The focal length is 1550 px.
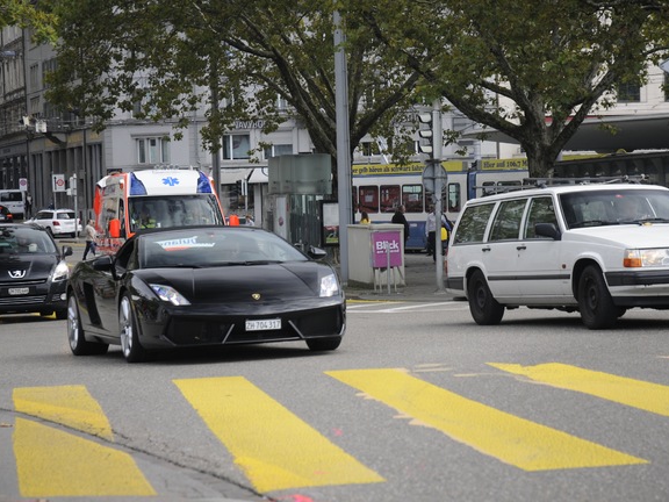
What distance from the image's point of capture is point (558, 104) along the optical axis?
29931 mm

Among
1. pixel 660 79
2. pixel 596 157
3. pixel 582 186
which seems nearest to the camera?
pixel 582 186

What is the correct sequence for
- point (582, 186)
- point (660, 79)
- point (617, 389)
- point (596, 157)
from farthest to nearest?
point (660, 79) > point (596, 157) > point (582, 186) > point (617, 389)

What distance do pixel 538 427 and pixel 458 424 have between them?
0.51 m

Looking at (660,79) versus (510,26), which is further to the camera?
(660,79)

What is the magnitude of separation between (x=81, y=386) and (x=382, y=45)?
26.5 metres

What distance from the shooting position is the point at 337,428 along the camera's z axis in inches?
356

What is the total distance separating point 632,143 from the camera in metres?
49.3

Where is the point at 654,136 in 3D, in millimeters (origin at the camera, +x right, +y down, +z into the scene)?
(9609, -3436, 46321)

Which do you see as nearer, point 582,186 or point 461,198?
point 582,186

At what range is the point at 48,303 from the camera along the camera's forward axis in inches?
935

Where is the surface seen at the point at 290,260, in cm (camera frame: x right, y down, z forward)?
(-41, 9, 1463)

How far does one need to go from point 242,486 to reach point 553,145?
2780cm

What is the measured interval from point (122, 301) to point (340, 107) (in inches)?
737

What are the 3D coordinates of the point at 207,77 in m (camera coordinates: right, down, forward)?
(-3.48, -4.75, 42.31)

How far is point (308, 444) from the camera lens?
27.7 ft

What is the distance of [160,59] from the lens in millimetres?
40167

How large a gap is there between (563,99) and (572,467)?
23106mm

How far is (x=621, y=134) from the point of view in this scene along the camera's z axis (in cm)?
4583

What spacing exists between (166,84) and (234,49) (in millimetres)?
7681

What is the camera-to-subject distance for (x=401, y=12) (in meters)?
31.4

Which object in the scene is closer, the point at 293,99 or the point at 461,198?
the point at 293,99

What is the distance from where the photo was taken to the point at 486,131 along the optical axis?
4190 cm
